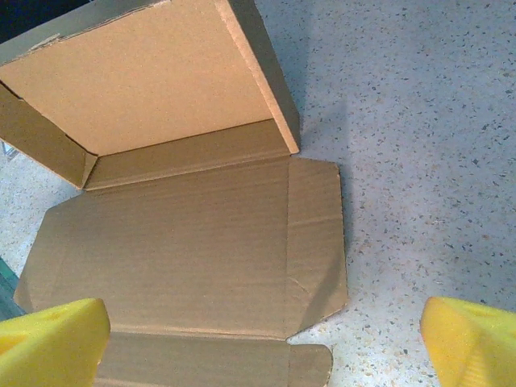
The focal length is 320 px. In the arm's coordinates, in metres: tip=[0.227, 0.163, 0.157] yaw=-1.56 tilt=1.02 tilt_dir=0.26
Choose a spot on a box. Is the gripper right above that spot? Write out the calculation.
Box: at (203, 233)
Going straight down, the gripper lands at: (343, 347)
Gap right in the picture: about -0.116 m
Gap up in the picture: about 0.100 m
Picture right, in the arm's axes = (cos(yaw), sin(yaw)) = (cos(-1.56), sin(-1.56)) = (0.011, -1.000)
Picture up, in the arm's axes = (-sin(yaw), cos(yaw)) = (1.000, 0.011)
Move = gap right * picture right + gap up * picture up = -0.116 * (0.011, -1.000) + 0.100 * (1.000, 0.011) = (0.099, 0.117) m
Goal = tip + move = (0.227, 0.163) + (0.099, 0.117) = (0.326, 0.280) m
Distance to move = sqrt(0.099^2 + 0.117^2) = 0.153 m
Lined up (within 0.02 m)? 0.153 >= 0.02, so no
